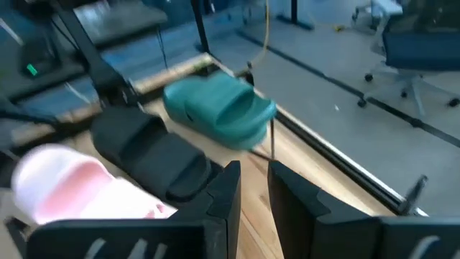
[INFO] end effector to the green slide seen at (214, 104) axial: 11 inches
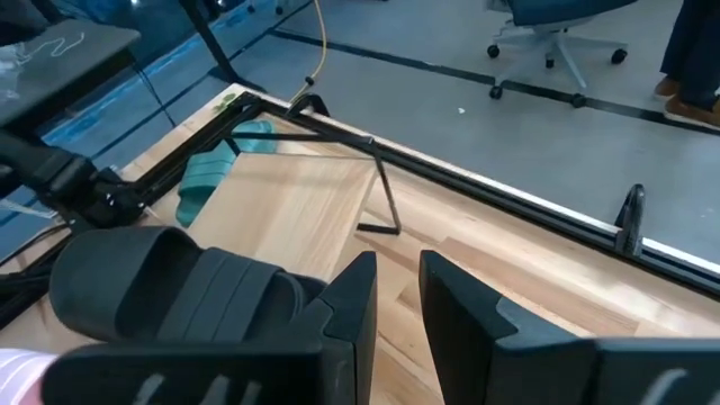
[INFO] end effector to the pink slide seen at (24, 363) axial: 4 inches
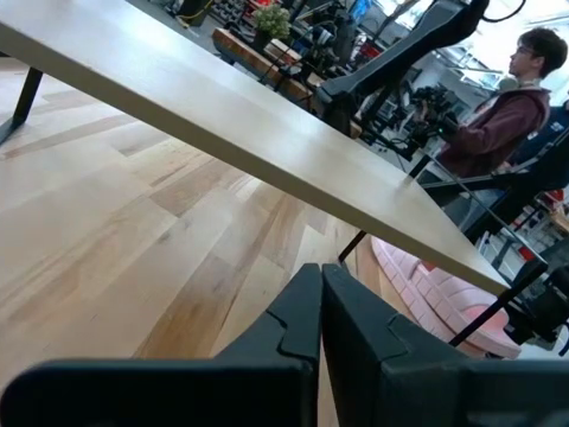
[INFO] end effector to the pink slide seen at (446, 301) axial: 13 inches
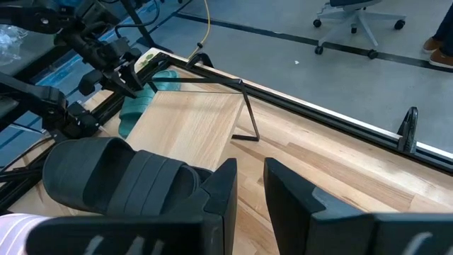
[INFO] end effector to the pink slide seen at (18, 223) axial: 4 inches
